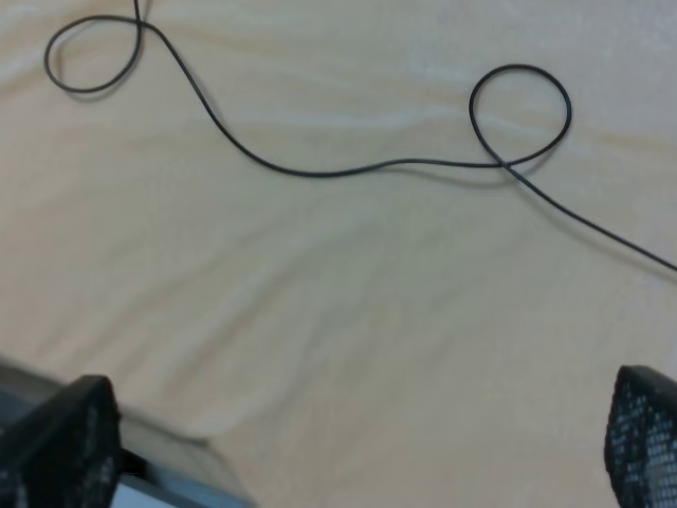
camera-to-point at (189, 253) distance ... 37 centimeters.
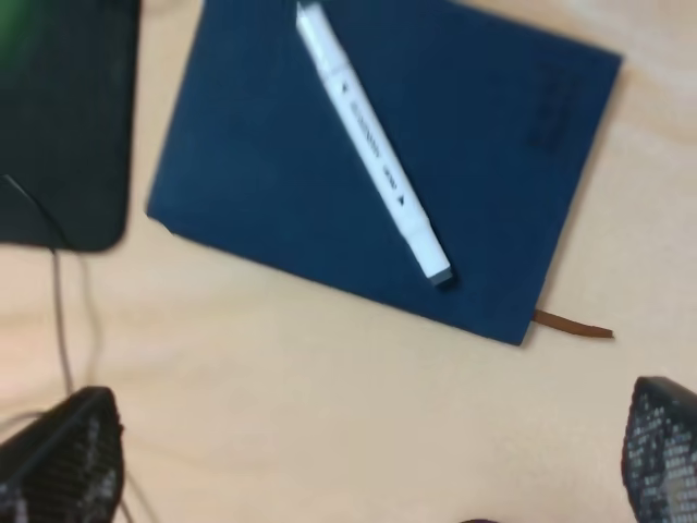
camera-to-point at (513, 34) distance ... 34 centimeters.
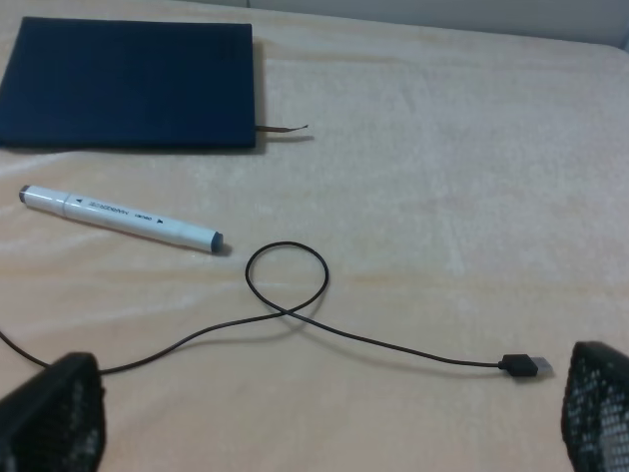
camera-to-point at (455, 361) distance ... 40 centimeters.
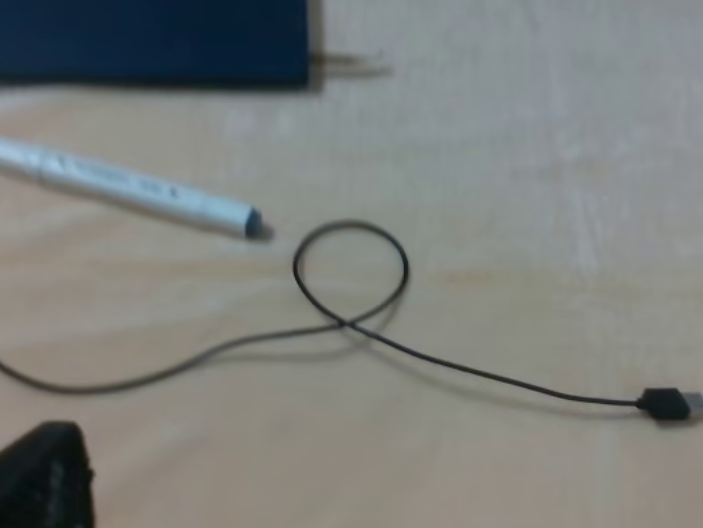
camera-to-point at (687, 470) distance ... 37 centimeters.
